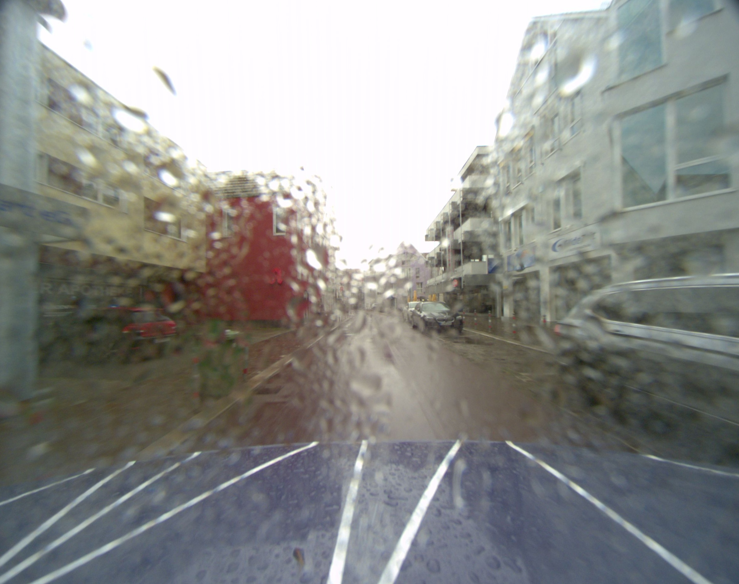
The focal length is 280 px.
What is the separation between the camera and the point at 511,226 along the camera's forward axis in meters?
18.1

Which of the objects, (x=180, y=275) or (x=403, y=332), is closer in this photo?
(x=403, y=332)

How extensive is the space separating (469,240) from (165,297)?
72.0 feet

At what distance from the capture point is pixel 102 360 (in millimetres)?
7228

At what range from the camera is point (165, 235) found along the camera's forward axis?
14811 millimetres

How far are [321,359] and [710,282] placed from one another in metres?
13.0

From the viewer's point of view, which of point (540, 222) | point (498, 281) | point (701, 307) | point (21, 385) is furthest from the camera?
point (498, 281)

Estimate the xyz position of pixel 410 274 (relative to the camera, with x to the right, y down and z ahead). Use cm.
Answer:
(819, -337, 5659)

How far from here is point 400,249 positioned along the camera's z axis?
187 feet

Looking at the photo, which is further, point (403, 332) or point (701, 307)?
point (403, 332)

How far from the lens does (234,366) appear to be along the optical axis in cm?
500

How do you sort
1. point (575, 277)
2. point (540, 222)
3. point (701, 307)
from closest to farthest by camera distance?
point (701, 307) → point (540, 222) → point (575, 277)

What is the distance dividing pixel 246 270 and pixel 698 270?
20468 millimetres

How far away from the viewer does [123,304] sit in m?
12.5

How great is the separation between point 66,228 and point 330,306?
25.6 metres

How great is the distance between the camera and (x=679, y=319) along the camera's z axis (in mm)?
3817

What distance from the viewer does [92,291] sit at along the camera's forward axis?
1130cm

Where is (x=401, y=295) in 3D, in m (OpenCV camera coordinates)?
(6.44, 0.75, 56.65)

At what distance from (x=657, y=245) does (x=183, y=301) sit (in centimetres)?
2206

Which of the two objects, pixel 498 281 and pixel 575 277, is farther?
pixel 498 281

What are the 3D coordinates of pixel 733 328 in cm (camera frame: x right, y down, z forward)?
(287, 29, 224)

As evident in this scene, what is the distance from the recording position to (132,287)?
12.9 meters

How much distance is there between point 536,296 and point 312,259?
17.7 m
